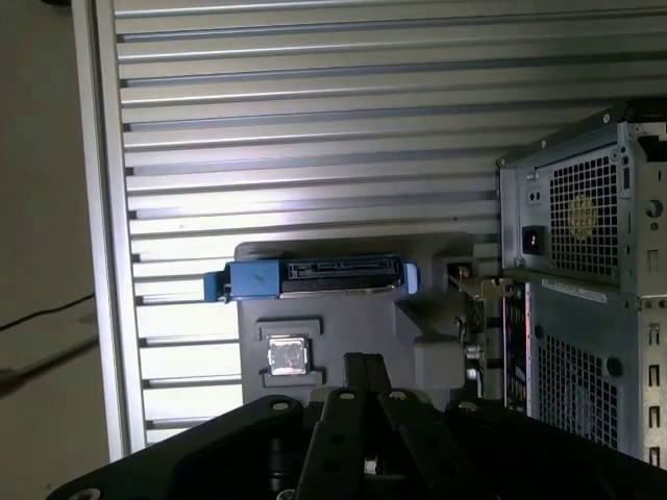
Query: Range to the ram located at [511, 345]? Measure in cm.
Result: 36.0 cm.
Query: the depth at the spot at [396, 18]? Measure in cm.
Result: It's 36.9 cm away.
Query: If I drew a straight line from the ram located at [511, 345] to the spot at [23, 176], how long would it be? Measure in cm.
Result: Somewhere around 134.8 cm.
Query: From the viewpoint of this shot, is the spot at [550, 242] under 20 cm away? (Y/N)
Result: N.
Query: Tell me whether the spot at [444, 146] is closer to the camera than the spot at [554, 198]. (Y/N)
Result: N.
Query: What's the z-distance of the spot at [64, 443] from the camera? Measure in cm.
Result: 119.8 cm, roughly.
Query: The spot at [23, 176] is how far from the camera? Measure in cm.
Result: That's 116.0 cm.
Query: From where this photo was taken, how far away is the spot at [150, 26]? Measure in cm.
Result: Its depth is about 36.8 cm.
